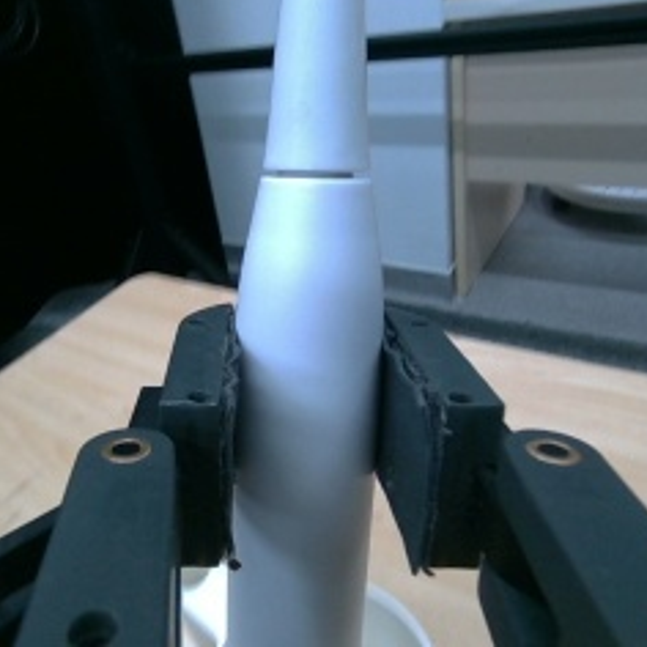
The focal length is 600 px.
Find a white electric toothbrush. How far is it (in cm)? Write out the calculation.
Position in the image: (311, 305)
Edges: (236, 316), (382, 320)
Span in pixels = sqrt((382 - 236)**2 + (320 - 316)**2) = 146 px
Physical span ~ 2.3 cm
Depth = focal length * physical span / span in pixels = 600 * 2.3 / 146 = 9.5 cm
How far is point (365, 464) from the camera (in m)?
0.096
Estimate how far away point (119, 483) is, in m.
0.064
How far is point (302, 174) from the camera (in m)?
0.088
